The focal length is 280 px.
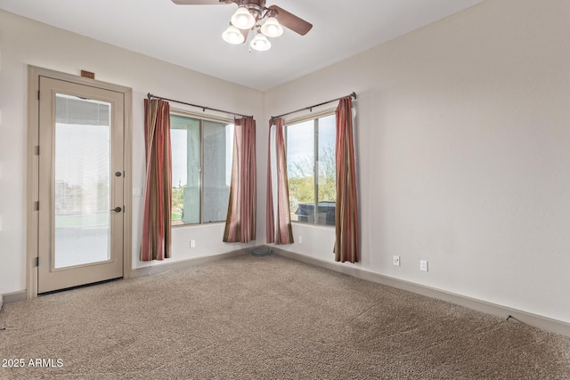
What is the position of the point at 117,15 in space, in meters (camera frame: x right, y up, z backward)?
(-1.75, 1.81, -2.94)

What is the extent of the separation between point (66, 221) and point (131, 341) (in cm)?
187

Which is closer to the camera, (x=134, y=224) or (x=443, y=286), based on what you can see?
(x=443, y=286)

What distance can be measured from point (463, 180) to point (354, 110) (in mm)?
1592

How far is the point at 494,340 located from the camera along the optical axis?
2184 millimetres

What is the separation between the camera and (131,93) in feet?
12.0

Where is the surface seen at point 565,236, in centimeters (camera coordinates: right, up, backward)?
(224, -37, -226)

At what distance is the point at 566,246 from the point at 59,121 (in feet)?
16.4

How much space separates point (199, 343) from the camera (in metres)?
2.14

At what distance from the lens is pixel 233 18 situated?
211 centimetres

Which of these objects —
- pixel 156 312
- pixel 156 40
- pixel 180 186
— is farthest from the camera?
pixel 180 186

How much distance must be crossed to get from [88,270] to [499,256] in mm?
4390

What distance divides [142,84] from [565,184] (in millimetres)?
4619

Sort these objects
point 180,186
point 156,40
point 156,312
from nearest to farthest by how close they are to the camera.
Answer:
point 156,312 → point 156,40 → point 180,186

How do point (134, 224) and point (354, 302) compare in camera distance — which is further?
point (134, 224)

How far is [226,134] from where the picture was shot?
4805mm

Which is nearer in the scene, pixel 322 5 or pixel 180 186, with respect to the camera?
pixel 322 5

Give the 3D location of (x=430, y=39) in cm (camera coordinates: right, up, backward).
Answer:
(157, 162, -305)

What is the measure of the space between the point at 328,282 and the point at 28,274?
10.8 ft

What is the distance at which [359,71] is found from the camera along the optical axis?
3.72m

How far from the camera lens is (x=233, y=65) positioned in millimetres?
4137

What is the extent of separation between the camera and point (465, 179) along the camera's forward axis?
2.80m

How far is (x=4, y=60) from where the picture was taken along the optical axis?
9.34 ft
